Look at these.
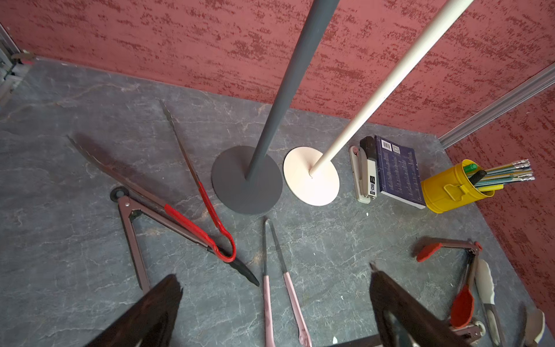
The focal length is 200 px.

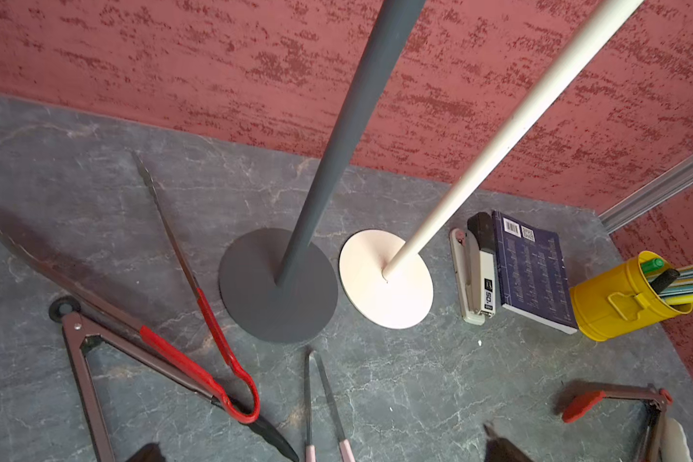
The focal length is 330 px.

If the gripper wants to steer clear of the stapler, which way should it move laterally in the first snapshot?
left
